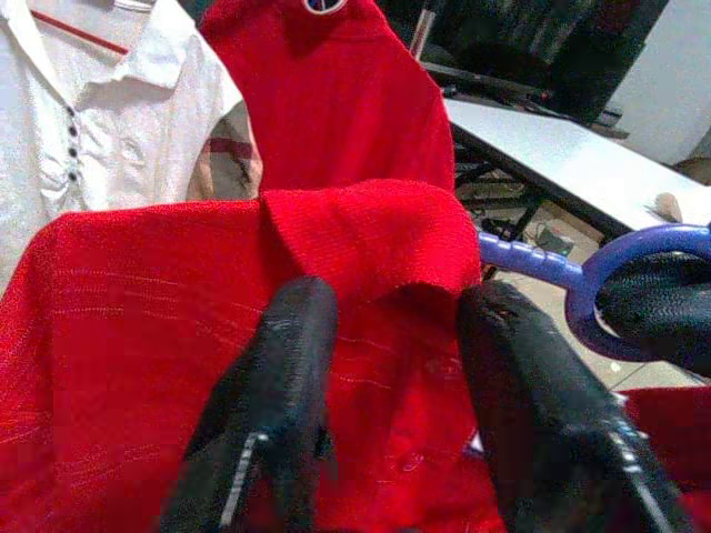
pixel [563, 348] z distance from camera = 69 millimetres
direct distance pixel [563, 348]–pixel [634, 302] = 61 millimetres
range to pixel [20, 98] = 476 millimetres
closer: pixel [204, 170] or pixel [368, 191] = pixel [368, 191]
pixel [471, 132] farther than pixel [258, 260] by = 626 millimetres
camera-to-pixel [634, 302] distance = 115 millimetres
